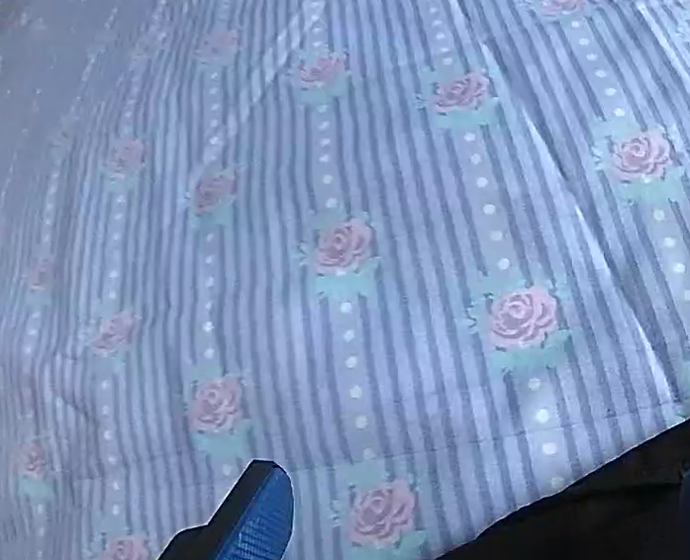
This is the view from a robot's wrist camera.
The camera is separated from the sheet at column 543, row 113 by 19.8 centimetres.
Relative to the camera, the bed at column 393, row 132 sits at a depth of 21.8 centimetres.
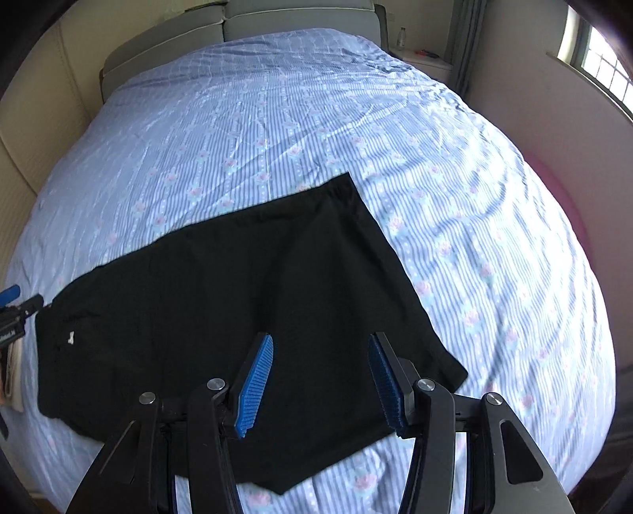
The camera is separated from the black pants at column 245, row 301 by 22.1 centimetres.
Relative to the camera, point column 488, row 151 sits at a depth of 37.3 centimetres.
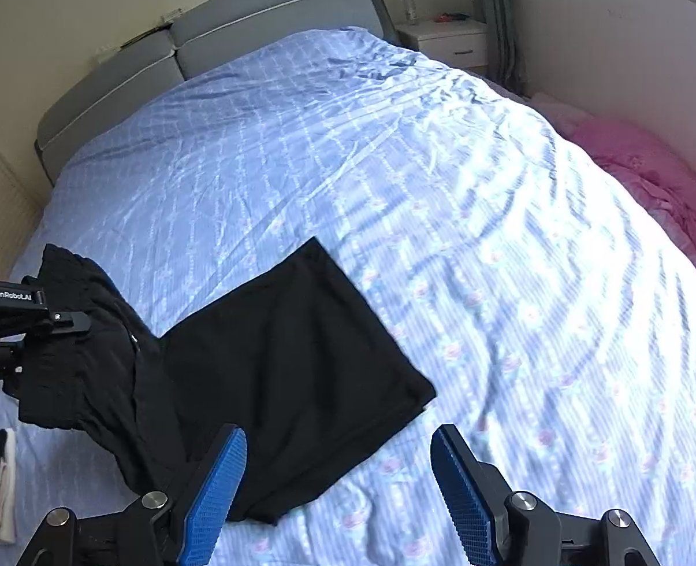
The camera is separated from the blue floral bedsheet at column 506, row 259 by 41.0 centimetres.
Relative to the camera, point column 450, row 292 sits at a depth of 40.4 centimetres.
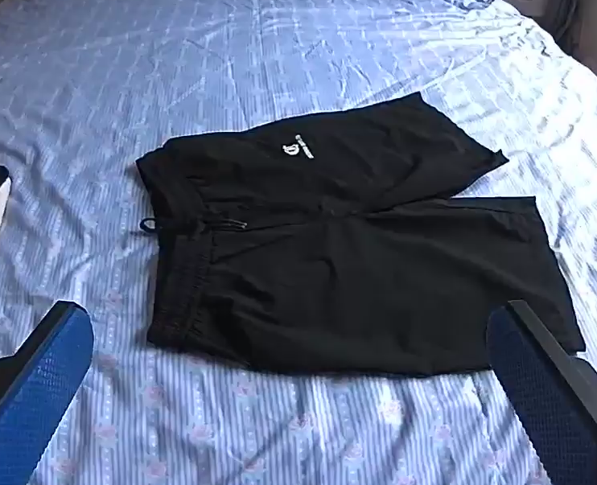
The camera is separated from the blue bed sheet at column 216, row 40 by 105.0 centimetres.
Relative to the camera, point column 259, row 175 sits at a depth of 72.2 centimetres.
